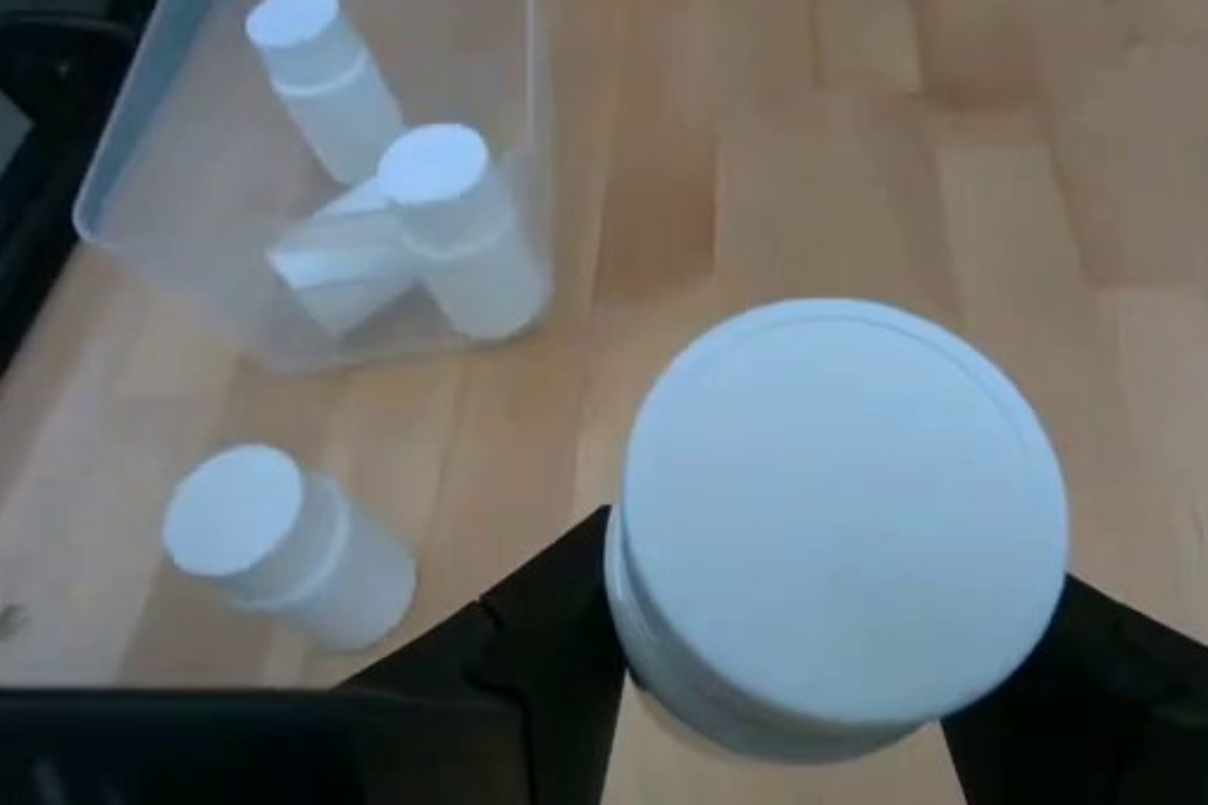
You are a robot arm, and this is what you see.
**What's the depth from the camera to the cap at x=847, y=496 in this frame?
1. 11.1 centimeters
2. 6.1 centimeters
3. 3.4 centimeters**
2

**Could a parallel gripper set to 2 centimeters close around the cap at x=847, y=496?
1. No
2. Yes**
1

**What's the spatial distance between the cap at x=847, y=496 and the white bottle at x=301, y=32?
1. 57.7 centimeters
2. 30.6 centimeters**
2

